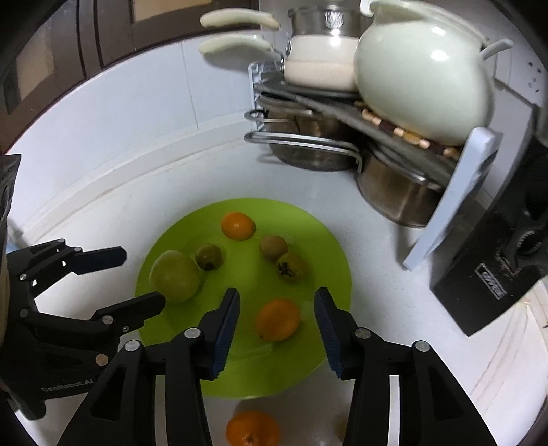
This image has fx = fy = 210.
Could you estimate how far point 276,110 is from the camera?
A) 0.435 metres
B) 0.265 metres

B

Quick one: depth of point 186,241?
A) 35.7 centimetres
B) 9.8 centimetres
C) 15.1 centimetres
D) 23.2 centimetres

D

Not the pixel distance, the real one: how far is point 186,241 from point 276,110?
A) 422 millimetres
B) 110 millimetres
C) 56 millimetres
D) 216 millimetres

D

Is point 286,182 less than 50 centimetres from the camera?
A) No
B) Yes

B

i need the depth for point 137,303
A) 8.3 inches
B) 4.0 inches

B

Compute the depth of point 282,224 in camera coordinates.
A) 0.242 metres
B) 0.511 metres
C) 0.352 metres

A

